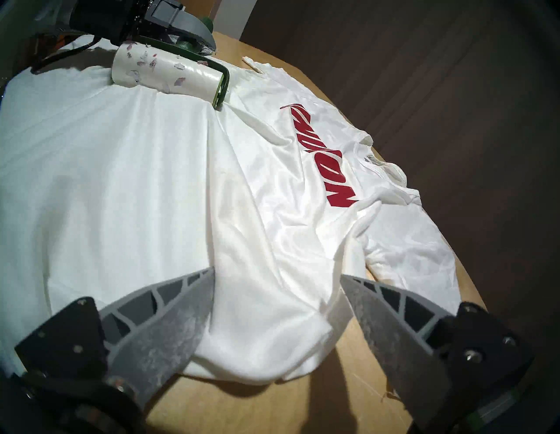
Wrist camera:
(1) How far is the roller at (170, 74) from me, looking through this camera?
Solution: Approximately 7.6 in.
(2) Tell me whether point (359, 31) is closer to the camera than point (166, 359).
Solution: no
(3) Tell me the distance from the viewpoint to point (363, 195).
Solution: It's roughly 10.5 in from the lens.
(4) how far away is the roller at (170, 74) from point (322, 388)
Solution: Somewhere around 11.1 in.
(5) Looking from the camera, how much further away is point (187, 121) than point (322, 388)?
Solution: Close to 3.1 in.
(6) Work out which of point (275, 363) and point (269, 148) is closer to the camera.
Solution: Point (275, 363), it seems.
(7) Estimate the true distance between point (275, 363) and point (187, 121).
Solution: 7.6 in or so.
